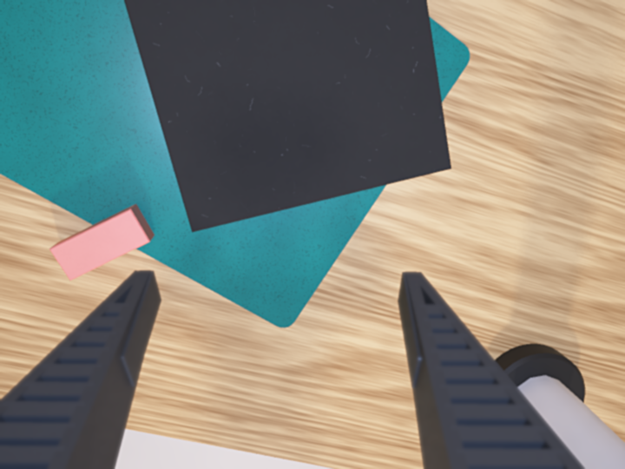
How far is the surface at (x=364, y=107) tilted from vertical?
About 90°

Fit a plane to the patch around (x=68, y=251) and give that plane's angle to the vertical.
About 90°

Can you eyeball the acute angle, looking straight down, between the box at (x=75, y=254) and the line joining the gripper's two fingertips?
About 25°

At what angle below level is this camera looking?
About 74°

